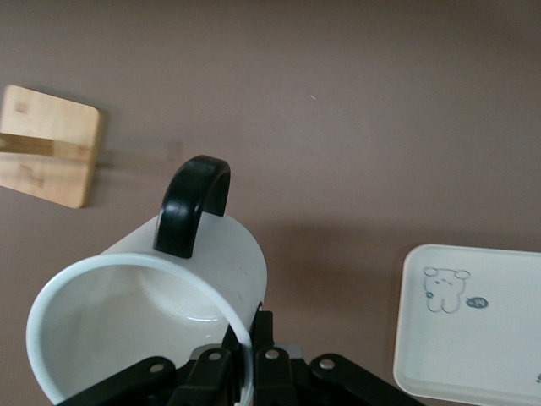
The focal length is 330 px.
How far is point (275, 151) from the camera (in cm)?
46.5
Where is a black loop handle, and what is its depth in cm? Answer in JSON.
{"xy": [198, 189], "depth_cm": 12.9}
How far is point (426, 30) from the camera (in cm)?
42.2
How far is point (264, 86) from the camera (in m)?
0.458
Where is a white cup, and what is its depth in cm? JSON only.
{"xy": [130, 304], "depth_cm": 19.1}
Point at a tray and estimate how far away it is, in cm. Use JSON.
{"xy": [468, 348], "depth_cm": 45.1}
